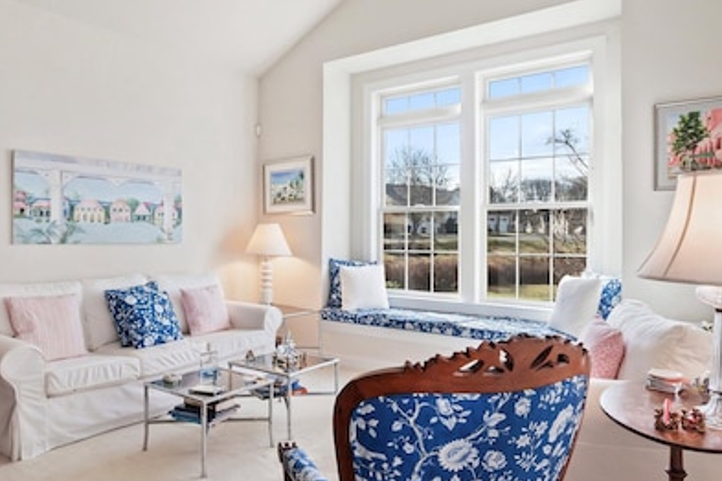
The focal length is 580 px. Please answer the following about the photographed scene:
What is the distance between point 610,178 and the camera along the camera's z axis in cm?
461

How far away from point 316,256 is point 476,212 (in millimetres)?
1470

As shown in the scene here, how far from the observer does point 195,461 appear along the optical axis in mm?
2965

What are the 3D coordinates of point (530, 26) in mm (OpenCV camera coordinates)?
(1258, -1627, 4715)

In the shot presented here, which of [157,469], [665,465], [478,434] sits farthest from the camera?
[157,469]

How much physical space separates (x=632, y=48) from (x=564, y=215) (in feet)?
4.40

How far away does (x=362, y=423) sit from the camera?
110cm

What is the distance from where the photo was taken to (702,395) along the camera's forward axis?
211 cm

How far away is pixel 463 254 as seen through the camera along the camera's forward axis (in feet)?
17.3

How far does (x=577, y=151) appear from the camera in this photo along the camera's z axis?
487 cm

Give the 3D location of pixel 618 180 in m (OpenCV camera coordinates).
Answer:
(1.84, -0.43, 4.55)

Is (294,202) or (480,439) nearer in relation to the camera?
(480,439)

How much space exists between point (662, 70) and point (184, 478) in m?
3.73

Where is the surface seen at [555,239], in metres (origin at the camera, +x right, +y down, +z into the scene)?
(1.53, 0.00, 4.93)

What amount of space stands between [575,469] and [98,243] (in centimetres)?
350

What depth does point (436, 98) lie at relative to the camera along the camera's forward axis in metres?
5.50

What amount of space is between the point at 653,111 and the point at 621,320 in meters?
1.69

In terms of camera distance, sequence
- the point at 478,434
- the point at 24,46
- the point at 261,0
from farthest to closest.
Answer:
the point at 261,0 → the point at 24,46 → the point at 478,434

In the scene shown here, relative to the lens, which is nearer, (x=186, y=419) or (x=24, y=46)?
(x=186, y=419)

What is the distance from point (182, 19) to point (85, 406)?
3.06 metres

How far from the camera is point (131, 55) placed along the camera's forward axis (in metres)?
4.51

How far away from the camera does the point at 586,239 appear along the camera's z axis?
4779 millimetres

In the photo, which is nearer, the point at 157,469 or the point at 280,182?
the point at 157,469
